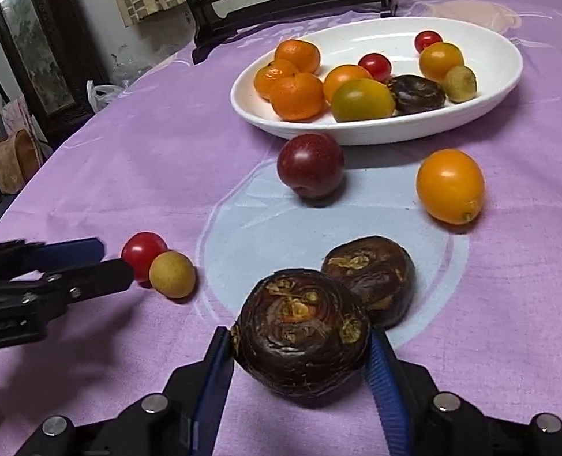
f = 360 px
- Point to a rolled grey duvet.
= not in frame
- Which is closer to where the photo was taken from, point [465, 301] or point [360, 207]?
= point [465, 301]
- Please estimate how far point [70, 347] lies from point [384, 209]. I need it in m.
= 0.211
- plum visible?
= yes
- Where along the depth axis is the orange fruit at [450, 186], counting from the camera (m)?
= 0.151
